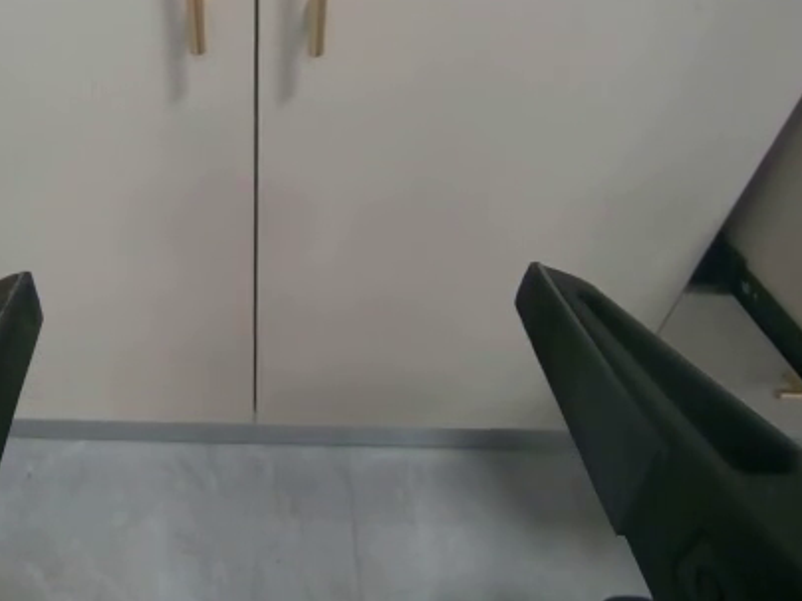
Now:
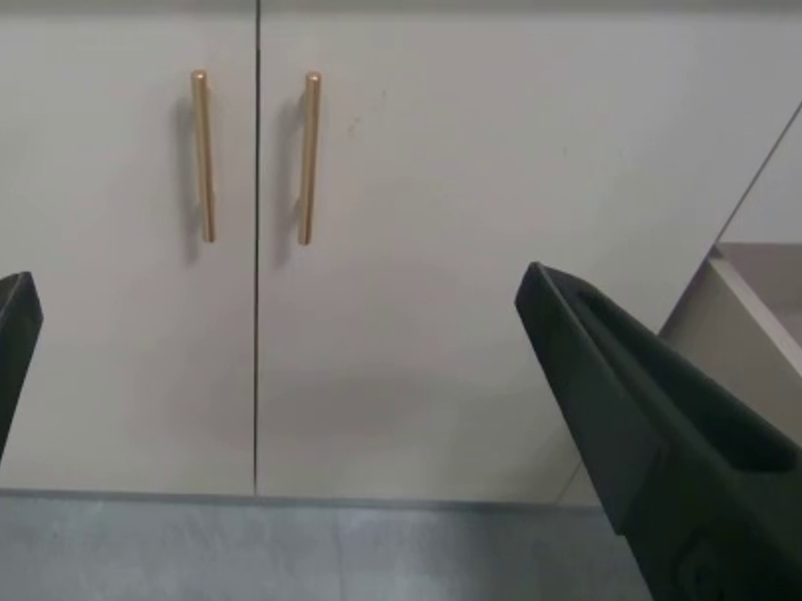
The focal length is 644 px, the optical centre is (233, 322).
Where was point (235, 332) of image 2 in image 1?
[231, 199]
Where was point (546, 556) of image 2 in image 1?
[585, 495]
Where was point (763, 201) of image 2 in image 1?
out of view
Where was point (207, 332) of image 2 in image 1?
[198, 200]
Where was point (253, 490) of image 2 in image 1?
[250, 418]
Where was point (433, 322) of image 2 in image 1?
[468, 182]
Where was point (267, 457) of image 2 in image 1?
[268, 372]
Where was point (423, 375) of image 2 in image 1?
[453, 258]
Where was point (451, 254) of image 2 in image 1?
[493, 82]
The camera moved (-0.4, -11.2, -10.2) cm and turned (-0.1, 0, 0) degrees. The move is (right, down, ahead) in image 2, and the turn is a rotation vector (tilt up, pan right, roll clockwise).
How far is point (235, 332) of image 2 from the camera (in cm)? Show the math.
Match in image 1: (231, 199)
Lens distortion: small
Corrected for the turn = (231, 199) rotated by (0.1, 0, 0) degrees = (231, 198)
Shift in y = 198 - 332 = -134 px
Pixels from centre = 198 - 322 = -124 px
Depth = (focal length * move down - pixels from centre * move ahead) / shift = (644 * (-11.2) - (-124) * (-10.2)) / (-134) = (-7212.8 - 1264.8) / (-134) = -8477.6 / (-134) = 63.3 cm
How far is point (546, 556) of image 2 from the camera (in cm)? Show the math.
Match in image 1: (585, 495)
Lens distortion: small
Corrected for the turn = (585, 495) rotated by (0.1, 0, 0) degrees = (585, 494)
Shift in y = 494 - 556 = -62 px
Pixels from centre = 494 - 322 = 172 px
Depth = (focal length * move down - pixels from centre * move ahead) / shift = (644 * (-11.2) - 172 * (-10.2)) / (-62) = (-7212.8 - (-1754.4)) / (-62) = -5458.4 / (-62) = 88.0 cm
